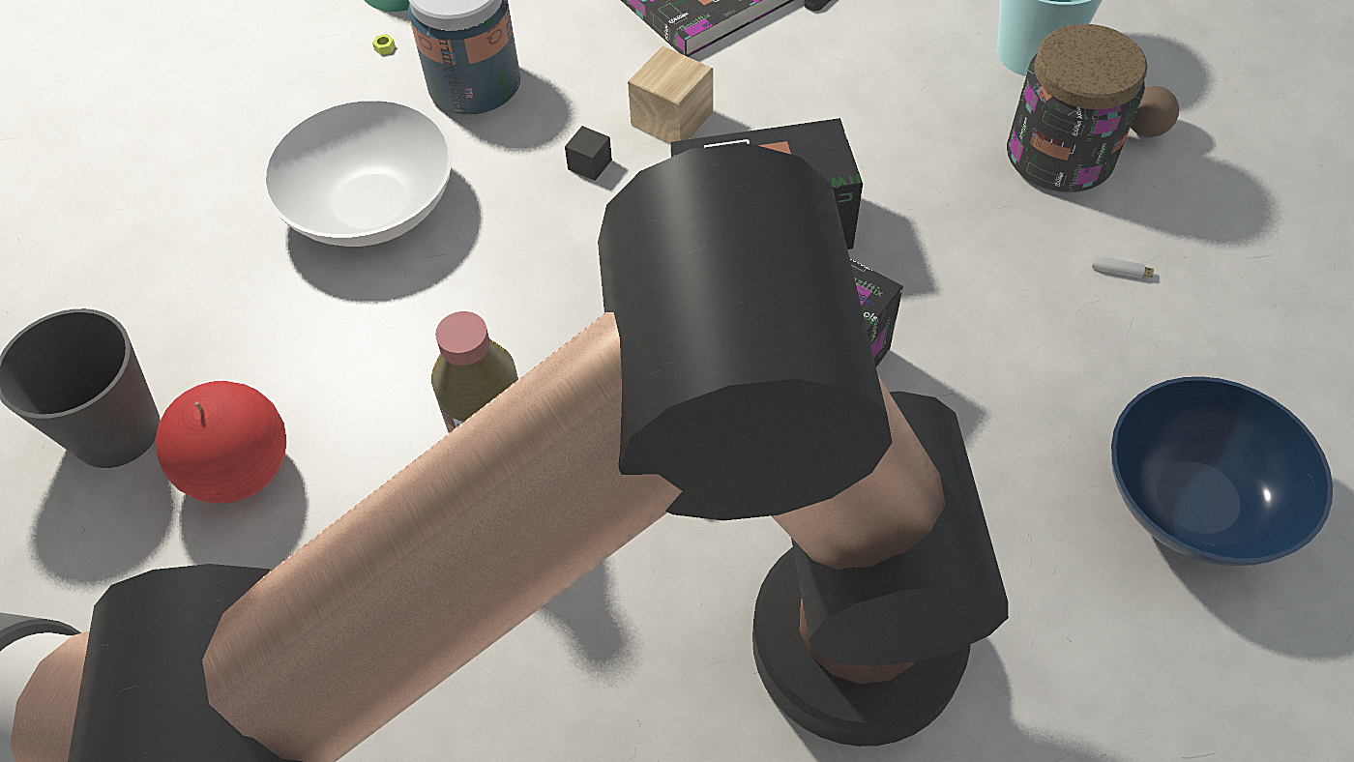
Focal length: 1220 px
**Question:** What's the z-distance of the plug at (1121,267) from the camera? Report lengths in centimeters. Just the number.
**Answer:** 90

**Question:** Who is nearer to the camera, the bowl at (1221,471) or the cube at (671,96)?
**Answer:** bowl

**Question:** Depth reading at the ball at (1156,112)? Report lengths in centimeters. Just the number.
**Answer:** 95

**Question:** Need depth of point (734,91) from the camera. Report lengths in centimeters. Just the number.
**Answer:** 102

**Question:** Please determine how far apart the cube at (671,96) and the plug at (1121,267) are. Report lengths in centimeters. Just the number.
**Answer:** 36

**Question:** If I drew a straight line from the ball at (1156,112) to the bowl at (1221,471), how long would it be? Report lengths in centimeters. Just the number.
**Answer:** 31

